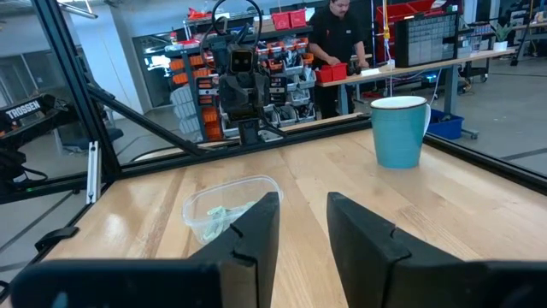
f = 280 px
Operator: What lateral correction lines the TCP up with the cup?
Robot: 8.0 inches to the right
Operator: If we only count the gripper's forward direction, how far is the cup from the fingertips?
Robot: 14.4 inches
